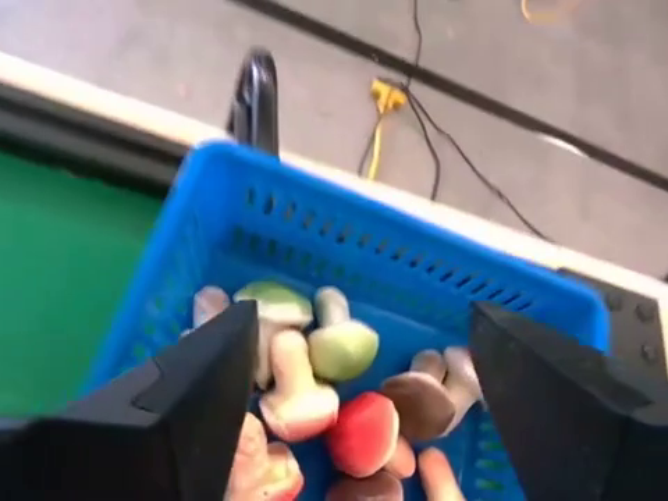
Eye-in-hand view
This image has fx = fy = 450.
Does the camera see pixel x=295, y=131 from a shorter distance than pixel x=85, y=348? Nope
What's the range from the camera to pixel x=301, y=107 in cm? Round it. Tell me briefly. In camera coordinates, pixel x=301, y=107 has a depth of 128 cm.
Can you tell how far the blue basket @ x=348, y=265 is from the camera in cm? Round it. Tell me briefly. The z-distance from the camera to the blue basket @ x=348, y=265 is 18 cm.
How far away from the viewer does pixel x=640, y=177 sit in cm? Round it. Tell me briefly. The range from the camera to pixel x=640, y=177 is 167 cm.
